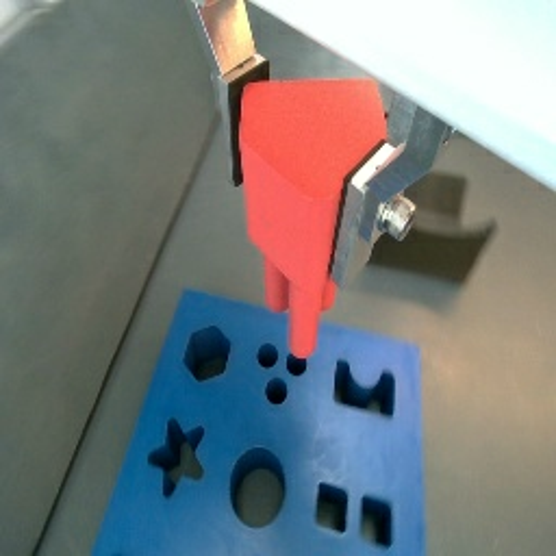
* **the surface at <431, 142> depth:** 9.3 cm.
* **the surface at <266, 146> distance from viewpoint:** 12.7 cm.
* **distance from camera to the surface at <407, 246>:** 38.2 cm.
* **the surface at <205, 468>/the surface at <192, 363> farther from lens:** The surface at <192, 363>.
